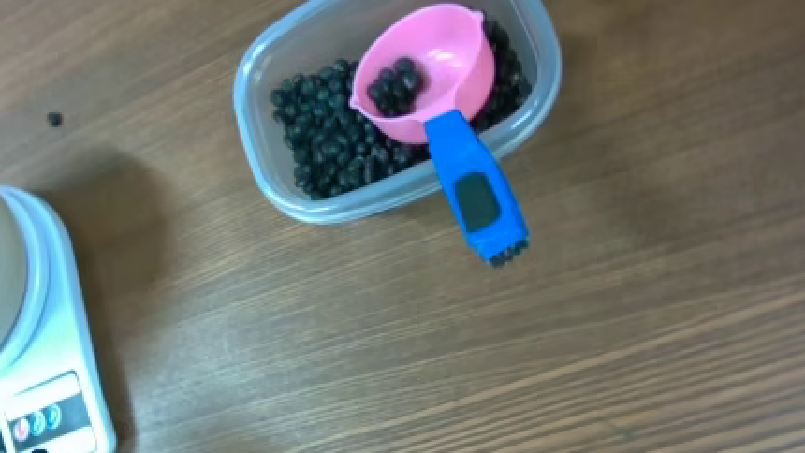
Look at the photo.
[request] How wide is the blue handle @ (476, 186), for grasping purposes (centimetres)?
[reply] 2.4 cm
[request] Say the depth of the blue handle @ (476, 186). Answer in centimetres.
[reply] 25.6 cm
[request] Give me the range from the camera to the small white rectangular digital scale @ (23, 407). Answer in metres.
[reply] 0.406 m
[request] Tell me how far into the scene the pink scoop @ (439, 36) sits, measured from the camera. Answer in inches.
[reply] 13.0 in
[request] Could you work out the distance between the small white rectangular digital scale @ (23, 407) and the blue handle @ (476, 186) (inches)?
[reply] 13.3 in
